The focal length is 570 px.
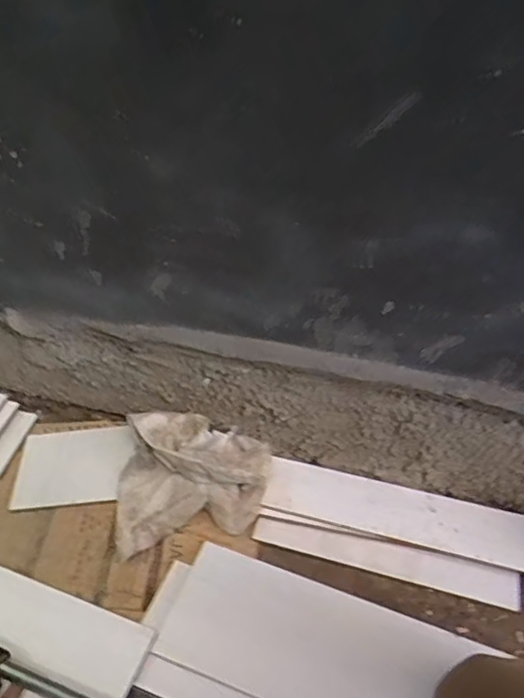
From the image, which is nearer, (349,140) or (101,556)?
(349,140)

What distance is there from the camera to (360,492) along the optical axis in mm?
919

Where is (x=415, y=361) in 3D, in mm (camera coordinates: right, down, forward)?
(200, 18, 741)

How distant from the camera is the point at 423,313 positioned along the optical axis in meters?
0.68

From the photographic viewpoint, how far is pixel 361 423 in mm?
884

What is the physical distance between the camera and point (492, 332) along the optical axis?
26.60 inches

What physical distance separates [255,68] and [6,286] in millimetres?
507

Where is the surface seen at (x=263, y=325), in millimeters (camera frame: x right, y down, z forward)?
(2, -30, 774)

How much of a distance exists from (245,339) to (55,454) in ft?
1.51

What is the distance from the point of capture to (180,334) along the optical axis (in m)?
0.83

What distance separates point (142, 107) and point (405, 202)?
298mm

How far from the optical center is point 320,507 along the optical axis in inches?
35.34

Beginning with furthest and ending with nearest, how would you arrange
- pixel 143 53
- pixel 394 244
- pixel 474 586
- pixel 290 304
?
pixel 474 586 → pixel 290 304 → pixel 394 244 → pixel 143 53

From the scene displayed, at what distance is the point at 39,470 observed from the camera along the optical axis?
98.7 centimetres

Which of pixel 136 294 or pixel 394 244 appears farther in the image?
pixel 136 294

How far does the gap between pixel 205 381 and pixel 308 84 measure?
47.5 cm

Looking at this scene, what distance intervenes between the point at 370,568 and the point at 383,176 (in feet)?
1.92

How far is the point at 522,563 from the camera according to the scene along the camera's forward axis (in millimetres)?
853

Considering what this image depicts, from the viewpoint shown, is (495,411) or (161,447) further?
(161,447)

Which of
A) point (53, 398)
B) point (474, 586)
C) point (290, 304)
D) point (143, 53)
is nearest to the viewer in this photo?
point (143, 53)

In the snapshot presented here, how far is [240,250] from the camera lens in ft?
2.30

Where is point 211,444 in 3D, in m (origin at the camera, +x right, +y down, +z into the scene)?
(-0.083, 0.156, 0.920)

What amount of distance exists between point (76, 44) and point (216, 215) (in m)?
0.22
